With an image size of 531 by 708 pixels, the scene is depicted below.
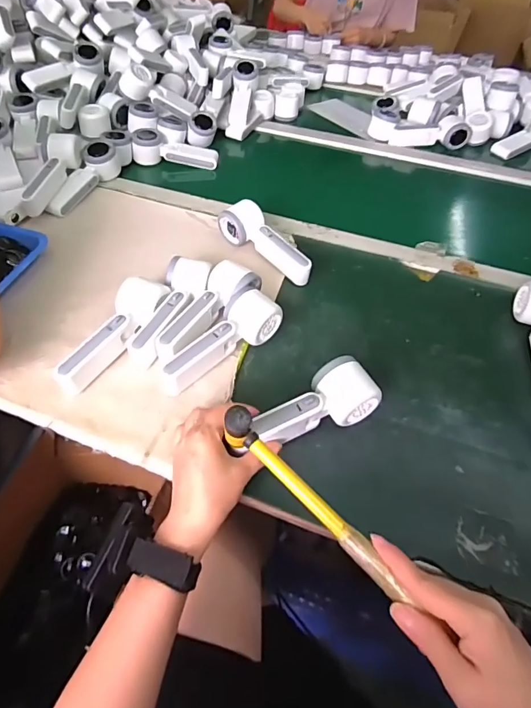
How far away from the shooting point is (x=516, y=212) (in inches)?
61.32

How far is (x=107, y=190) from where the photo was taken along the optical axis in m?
0.706

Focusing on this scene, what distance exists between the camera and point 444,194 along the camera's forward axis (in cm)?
88.8

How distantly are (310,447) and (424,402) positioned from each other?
0.150 metres

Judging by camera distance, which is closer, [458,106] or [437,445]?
[437,445]

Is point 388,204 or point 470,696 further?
point 388,204

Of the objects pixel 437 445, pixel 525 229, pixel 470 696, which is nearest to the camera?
pixel 470 696

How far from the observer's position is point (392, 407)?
52.3cm

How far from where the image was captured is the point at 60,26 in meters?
0.771

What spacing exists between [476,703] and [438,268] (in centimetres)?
50.6

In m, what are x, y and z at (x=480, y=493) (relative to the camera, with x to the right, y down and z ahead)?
(0.210, 0.129, 0.473)

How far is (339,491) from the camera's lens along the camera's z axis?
1.529 ft

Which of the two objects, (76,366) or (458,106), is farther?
(458,106)

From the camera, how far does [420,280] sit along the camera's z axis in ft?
2.134

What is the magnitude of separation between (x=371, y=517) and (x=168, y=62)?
3.148 feet

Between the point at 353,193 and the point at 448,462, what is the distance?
652 millimetres

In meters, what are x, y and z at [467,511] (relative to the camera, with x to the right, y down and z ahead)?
(0.190, 0.142, 0.461)

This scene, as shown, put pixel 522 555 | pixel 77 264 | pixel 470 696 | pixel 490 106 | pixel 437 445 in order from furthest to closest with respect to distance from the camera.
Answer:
pixel 490 106, pixel 77 264, pixel 437 445, pixel 522 555, pixel 470 696

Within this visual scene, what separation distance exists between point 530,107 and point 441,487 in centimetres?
95.0

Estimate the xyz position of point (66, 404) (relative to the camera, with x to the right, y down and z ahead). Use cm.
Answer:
(-22.3, 5.2, 48.6)

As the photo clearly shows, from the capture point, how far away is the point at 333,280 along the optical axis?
63.3 cm

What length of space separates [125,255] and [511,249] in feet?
5.122

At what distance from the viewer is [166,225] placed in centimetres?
67.4
